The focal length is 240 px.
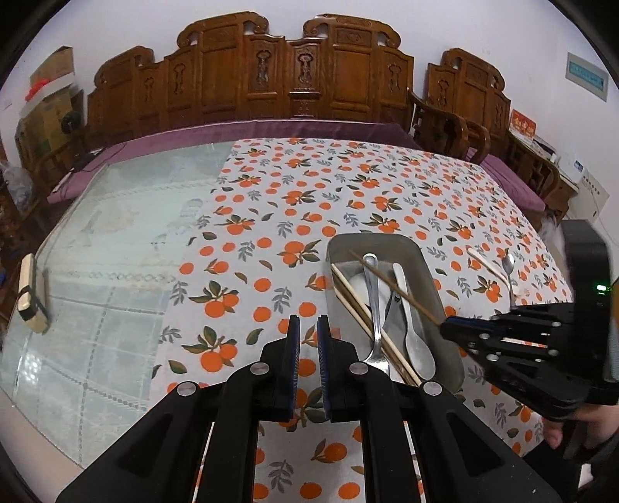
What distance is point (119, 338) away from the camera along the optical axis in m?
0.236

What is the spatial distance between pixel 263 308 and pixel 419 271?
200 millimetres

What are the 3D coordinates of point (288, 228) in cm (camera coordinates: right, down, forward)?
(-3.2, -5.4, 36.8)

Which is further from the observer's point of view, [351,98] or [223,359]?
[351,98]

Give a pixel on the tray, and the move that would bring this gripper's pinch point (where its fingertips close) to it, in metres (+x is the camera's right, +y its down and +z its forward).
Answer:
[387, 240], offset (0.103, -0.065, 0.170)

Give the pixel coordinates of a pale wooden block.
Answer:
(33,294)

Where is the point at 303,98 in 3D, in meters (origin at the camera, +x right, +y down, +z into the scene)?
(-0.027, -0.857, 1.026)

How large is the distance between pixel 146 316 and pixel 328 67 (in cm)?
131.5

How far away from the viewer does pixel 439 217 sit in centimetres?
41.8

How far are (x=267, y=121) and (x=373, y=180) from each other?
82.8 cm

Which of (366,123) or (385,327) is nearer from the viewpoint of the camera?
(385,327)

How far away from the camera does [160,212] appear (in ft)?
1.303

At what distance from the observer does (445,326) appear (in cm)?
18.4

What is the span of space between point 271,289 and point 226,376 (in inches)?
4.83

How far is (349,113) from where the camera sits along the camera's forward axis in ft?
3.525

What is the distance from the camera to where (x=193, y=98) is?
38.02 inches

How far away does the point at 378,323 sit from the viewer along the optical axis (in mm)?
253

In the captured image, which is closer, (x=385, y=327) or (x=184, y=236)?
(x=385, y=327)

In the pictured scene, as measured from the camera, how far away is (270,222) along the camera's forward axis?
37.6cm

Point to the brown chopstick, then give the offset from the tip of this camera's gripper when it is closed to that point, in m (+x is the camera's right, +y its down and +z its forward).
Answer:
[395, 288], offset (0.106, -0.004, 0.147)
